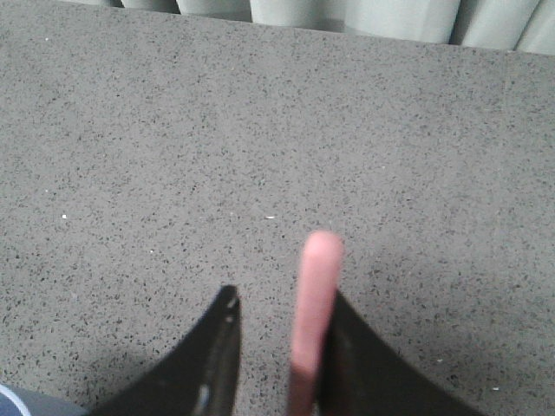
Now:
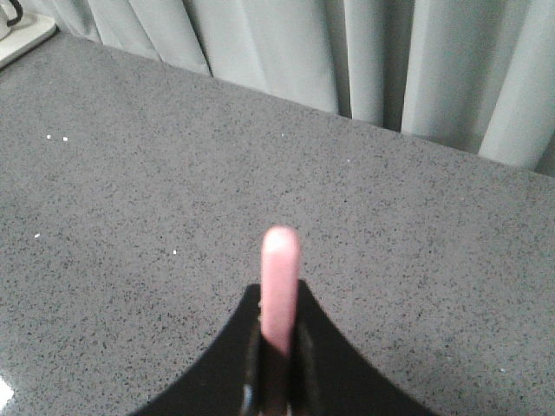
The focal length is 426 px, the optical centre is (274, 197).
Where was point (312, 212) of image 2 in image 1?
[82, 115]
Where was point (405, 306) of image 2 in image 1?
[178, 183]
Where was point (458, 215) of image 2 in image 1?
[227, 86]
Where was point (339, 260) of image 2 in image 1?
[112, 156]
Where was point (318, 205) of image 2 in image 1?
[88, 107]
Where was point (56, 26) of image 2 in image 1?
out of view
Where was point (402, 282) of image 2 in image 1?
[175, 161]
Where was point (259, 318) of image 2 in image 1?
on the gripper
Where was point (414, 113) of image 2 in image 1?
out of view
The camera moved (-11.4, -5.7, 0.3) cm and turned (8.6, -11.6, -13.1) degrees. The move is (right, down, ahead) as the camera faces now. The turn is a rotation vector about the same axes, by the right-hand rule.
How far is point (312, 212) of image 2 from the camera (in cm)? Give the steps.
Match in image 1: (82, 115)
Lens distortion: small
Corrected for the turn = (82, 115) rotated by (-8.6, 11.6, 13.1) degrees = (195, 154)
Parallax in x = 195 − 312 = -117 px
Pixels from centre = 195 − 274 = -79 px
Depth = (focal length × move right − pixels from centre × move ahead) / parallax = (426 × (-11.4) − (-79) × 0.3) / (-117) = (-4856.4 − (-23.7)) / (-117) = -4832.7 / (-117) = 41.3 cm
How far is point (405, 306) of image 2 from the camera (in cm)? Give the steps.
Match in image 1: (178, 183)
Lens distortion: small
Corrected for the turn = (178, 183) rotated by (-8.6, 11.6, 13.1) degrees = (263, 235)
Parallax in x = 263 − 405 = -142 px
Pixels from centre = 263 − 274 = -11 px
Depth = (focal length × move right − pixels from centre × move ahead) / parallax = (426 × (-11.4) − (-11) × 0.3) / (-142) = (-4856.4 − (-3.3)) / (-142) = -4853.1 / (-142) = 34.2 cm
